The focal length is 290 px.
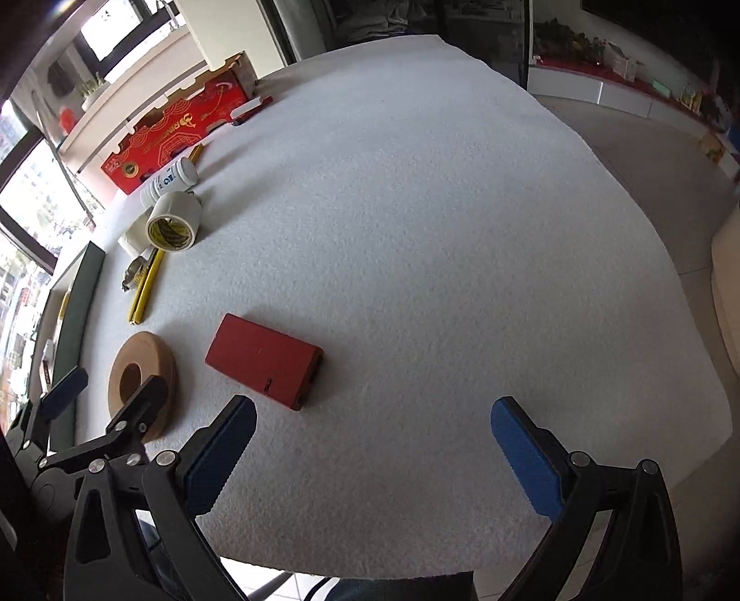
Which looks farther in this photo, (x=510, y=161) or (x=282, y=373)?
(x=510, y=161)

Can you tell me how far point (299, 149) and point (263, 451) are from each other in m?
0.249

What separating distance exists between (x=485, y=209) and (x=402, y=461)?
0.149 metres

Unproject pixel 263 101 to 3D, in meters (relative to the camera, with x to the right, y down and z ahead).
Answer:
(-0.164, -0.323, 0.315)

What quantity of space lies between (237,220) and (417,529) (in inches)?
9.37

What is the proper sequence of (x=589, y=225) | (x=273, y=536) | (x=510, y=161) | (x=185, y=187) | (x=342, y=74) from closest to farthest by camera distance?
(x=273, y=536) → (x=589, y=225) → (x=510, y=161) → (x=185, y=187) → (x=342, y=74)

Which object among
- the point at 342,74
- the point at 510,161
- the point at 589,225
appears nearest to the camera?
the point at 589,225

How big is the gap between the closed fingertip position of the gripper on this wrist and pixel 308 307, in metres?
0.061

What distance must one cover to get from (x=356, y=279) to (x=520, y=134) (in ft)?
0.647

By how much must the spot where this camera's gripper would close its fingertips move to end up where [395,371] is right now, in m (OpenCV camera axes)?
(0.009, -0.011, 0.002)

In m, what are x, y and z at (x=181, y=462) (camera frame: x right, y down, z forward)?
(-0.057, 0.043, 0.062)

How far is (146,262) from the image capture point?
0.208 meters

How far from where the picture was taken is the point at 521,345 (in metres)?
0.123

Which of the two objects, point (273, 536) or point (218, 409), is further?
point (218, 409)

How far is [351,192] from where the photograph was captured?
187 mm

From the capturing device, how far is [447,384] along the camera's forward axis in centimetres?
12.3

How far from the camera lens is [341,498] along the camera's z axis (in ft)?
0.360

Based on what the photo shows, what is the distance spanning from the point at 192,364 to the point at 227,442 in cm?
9.9

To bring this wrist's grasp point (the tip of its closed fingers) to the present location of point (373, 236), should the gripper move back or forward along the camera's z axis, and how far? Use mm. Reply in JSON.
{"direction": "forward", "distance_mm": 37}

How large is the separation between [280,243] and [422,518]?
0.584ft

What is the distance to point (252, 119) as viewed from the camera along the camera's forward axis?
11.96 inches

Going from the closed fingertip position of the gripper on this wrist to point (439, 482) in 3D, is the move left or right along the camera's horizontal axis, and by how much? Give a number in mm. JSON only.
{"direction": "right", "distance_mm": 27}

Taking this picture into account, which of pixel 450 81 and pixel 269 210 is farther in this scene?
pixel 450 81

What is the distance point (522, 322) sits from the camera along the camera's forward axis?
127mm

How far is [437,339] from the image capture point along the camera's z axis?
0.133 meters

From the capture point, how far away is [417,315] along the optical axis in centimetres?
14.0

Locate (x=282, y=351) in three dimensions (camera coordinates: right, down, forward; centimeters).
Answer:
(-4.5, 1.8, 13.6)
